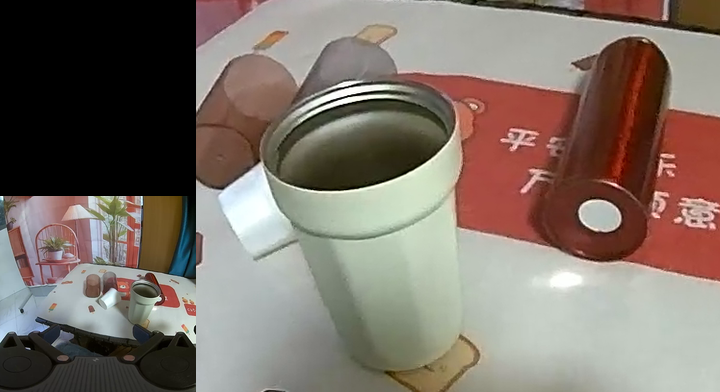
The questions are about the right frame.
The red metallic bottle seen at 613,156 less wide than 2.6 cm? no
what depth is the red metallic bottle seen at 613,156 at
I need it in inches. 16.8 in
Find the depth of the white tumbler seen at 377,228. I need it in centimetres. 29.9 cm
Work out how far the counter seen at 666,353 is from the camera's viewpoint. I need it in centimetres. 38.2 cm
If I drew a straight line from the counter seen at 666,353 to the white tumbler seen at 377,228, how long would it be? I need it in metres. 0.174 m
